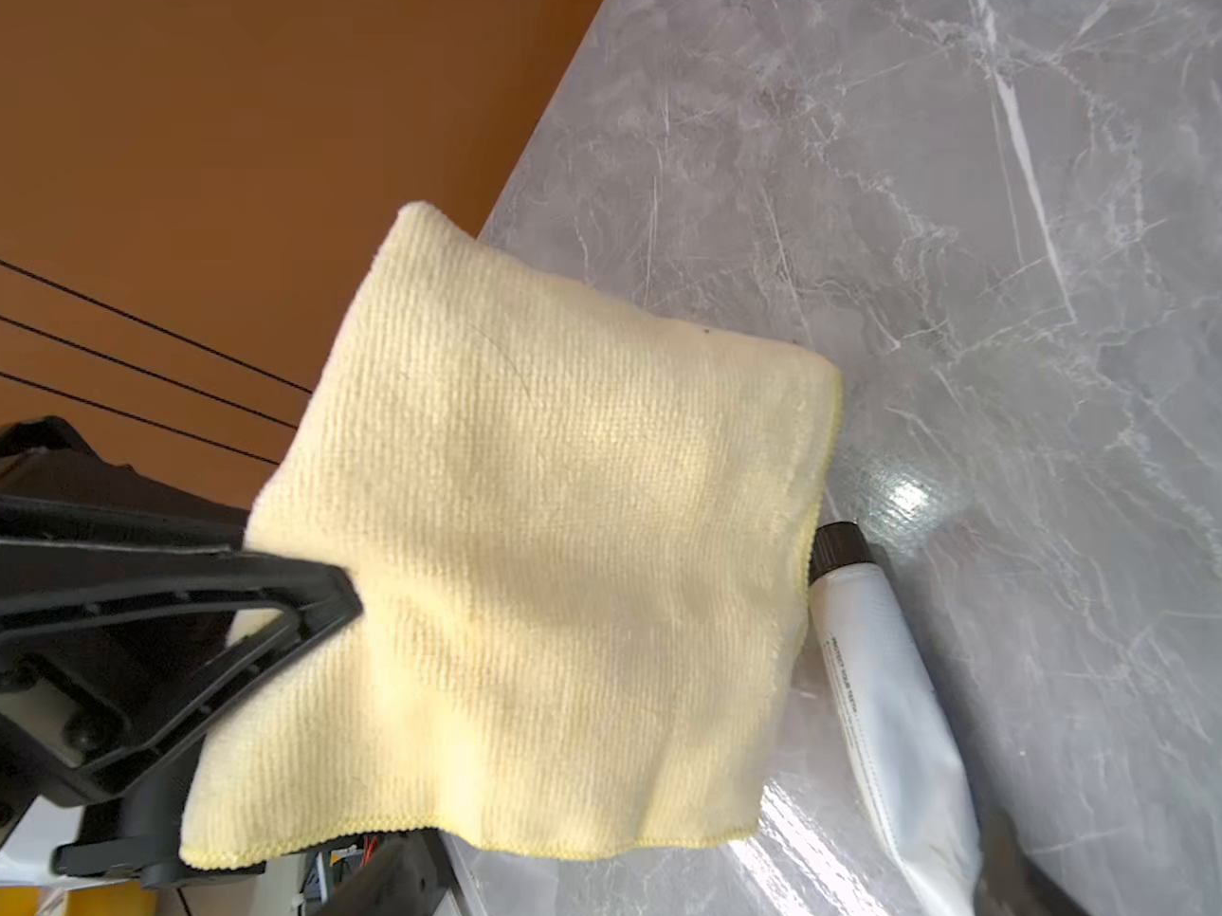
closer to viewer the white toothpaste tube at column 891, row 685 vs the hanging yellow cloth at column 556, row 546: hanging yellow cloth
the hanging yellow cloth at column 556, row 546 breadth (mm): 154
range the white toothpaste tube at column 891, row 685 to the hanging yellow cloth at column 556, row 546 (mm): 137
